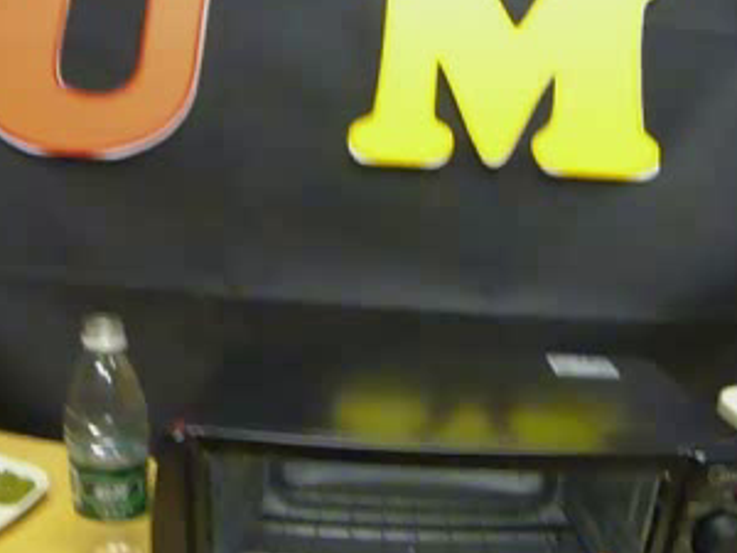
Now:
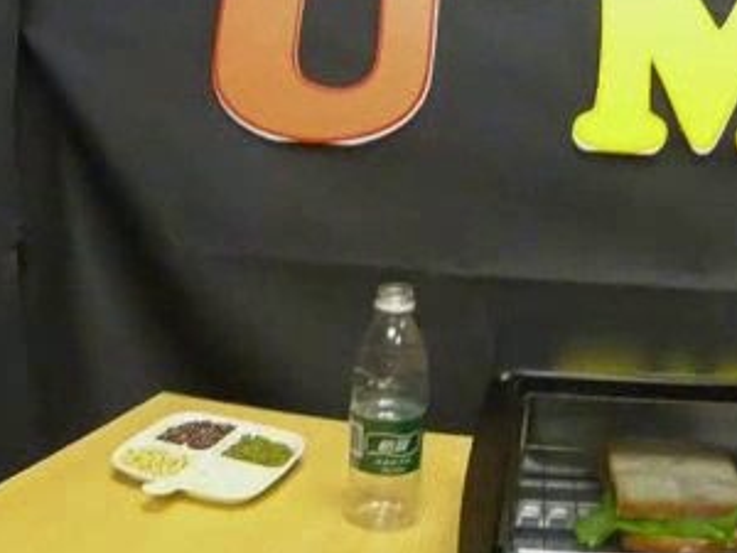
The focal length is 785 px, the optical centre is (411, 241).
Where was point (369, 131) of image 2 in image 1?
[130, 140]
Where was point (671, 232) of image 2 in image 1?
[458, 250]
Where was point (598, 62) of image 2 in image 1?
[379, 64]
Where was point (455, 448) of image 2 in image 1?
hidden
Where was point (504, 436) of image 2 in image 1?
[189, 497]
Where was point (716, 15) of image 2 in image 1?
[513, 13]
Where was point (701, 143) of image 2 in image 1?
[492, 153]
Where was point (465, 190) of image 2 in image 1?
[233, 205]
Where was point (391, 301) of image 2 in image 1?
[100, 337]
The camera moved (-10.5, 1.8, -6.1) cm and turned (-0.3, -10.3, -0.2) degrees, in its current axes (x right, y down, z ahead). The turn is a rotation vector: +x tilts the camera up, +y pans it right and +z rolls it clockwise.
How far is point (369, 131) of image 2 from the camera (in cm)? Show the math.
Match in image 1: (130, 140)
Lens distortion: too large to triangulate
Estimated depth ≈ 89.9 cm
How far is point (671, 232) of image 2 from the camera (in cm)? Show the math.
Match in image 1: (458, 250)
Lens distortion: too large to triangulate
Estimated depth ≈ 86.3 cm
